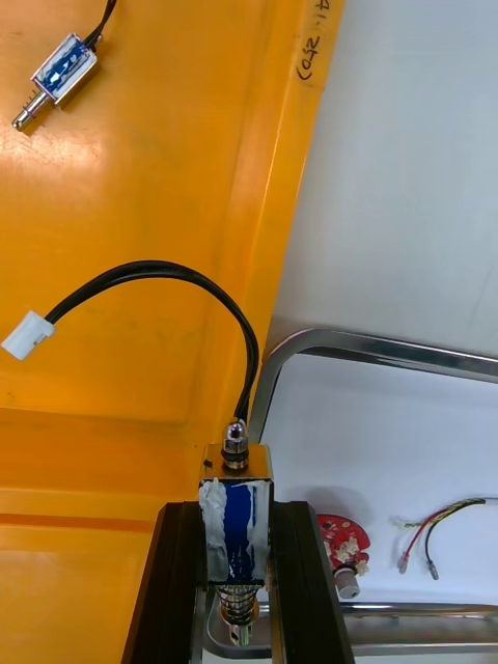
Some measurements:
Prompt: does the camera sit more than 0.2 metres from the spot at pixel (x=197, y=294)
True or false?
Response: True.

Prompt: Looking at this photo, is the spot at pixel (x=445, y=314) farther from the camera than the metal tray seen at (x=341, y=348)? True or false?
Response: True.

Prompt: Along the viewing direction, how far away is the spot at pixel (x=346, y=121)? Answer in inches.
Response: The camera is 9.4 inches from the spot at pixel (x=346, y=121).

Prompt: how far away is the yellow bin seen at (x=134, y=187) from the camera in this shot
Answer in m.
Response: The depth is 0.224 metres.

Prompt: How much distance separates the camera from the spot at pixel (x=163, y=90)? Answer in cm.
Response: Roughly 21.4 centimetres from the viewpoint.

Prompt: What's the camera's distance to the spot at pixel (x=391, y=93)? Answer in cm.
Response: Maybe 23.8 centimetres.

